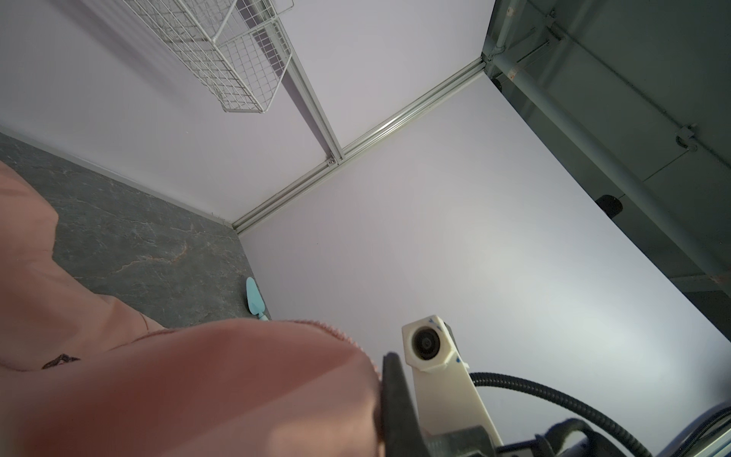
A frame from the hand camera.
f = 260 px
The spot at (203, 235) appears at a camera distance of 614 mm.
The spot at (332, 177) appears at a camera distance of 843 mm.
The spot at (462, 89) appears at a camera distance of 860 mm.
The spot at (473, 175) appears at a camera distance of 784 mm.
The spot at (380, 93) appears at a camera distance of 725 mm.
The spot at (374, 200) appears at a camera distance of 806 mm.
